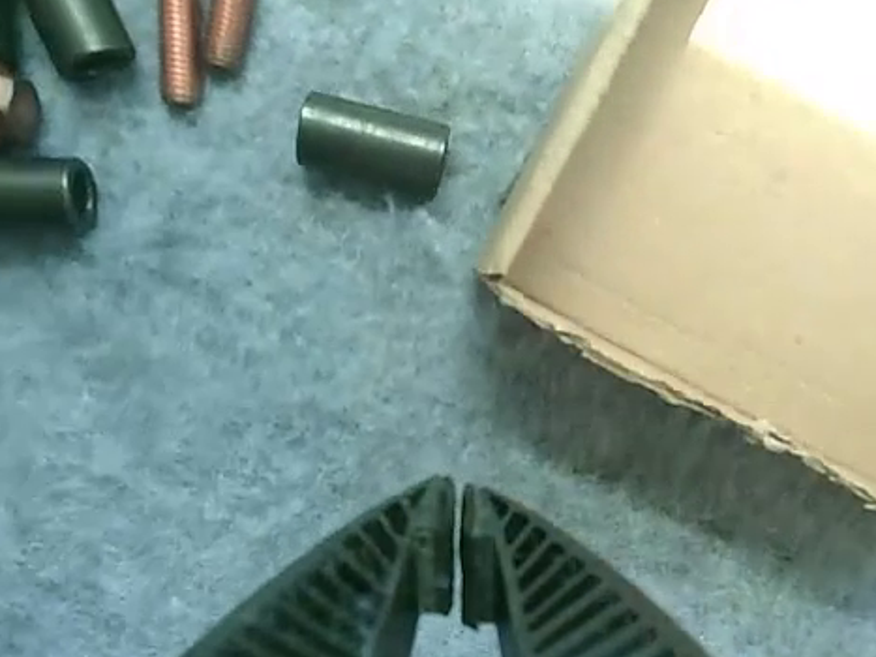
Can you tell how far the single sleeve is from the camera?
a) 13.3 cm
b) 29.0 cm
c) 19.7 cm
d) 42.9 cm
c)

For my lab report, what is the width of the single sleeve?
a) 0.5 cm
b) 2.3 cm
c) 1.0 cm
d) 0.2 cm
b)

Depth to the cardboard box, please.
a) 45.8 cm
b) 32.1 cm
c) 22.4 cm
c)

What is the true length of the single sleeve, not its size in pixels?
a) 3.4 cm
b) 2.1 cm
a)

